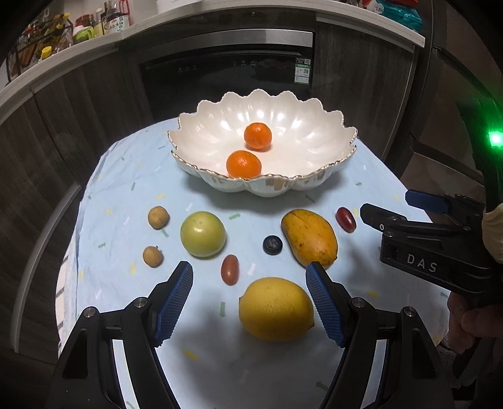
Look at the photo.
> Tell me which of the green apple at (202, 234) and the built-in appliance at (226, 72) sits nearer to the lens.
the green apple
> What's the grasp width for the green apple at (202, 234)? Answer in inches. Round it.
2 in
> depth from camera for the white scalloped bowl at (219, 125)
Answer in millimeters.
333 mm
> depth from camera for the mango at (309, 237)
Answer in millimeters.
174 mm
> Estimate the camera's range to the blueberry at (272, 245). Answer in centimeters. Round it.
20 cm
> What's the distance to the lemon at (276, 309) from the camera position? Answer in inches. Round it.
5 in
